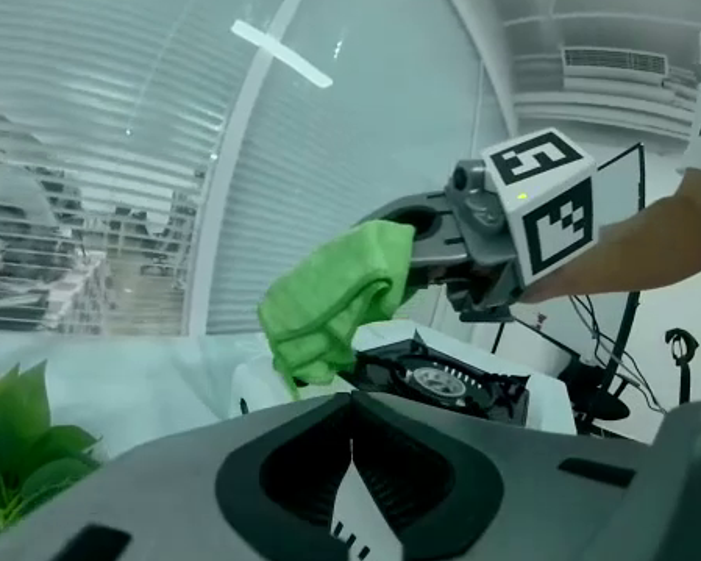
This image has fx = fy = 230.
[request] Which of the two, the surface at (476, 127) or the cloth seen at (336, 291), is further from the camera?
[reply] surface at (476, 127)
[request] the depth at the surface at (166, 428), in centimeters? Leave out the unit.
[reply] 17.8
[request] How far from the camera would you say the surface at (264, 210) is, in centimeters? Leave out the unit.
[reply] 45.6
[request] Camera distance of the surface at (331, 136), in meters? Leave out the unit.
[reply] 0.512
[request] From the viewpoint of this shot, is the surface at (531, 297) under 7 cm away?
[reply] No
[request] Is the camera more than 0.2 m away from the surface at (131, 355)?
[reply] Yes
